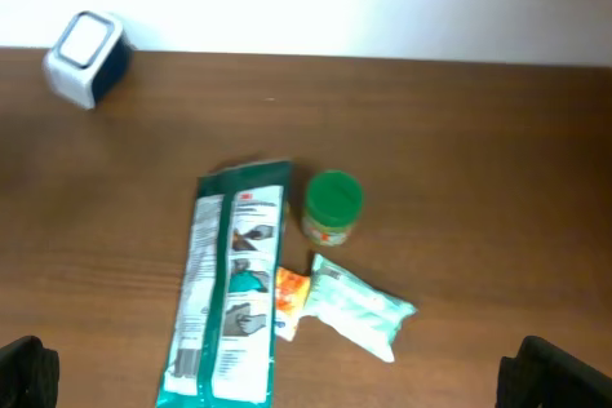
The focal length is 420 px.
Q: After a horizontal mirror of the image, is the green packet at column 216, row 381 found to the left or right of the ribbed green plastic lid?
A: right
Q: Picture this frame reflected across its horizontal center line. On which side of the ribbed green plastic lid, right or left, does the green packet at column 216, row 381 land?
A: left
